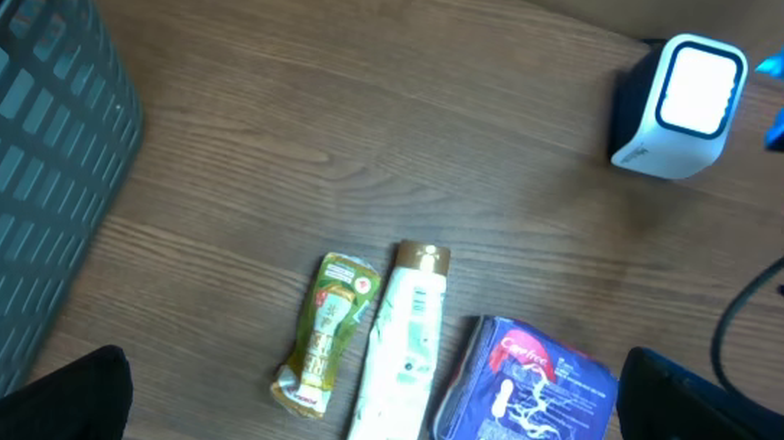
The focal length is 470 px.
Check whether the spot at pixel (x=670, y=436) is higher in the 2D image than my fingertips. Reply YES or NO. NO.
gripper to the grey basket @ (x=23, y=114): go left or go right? The answer is left.
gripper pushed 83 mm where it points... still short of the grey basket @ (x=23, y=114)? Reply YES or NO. YES.
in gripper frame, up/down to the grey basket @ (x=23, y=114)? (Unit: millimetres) Looks like 6 mm up.
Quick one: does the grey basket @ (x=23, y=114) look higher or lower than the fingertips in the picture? In the picture, the grey basket @ (x=23, y=114) appears higher than the fingertips.
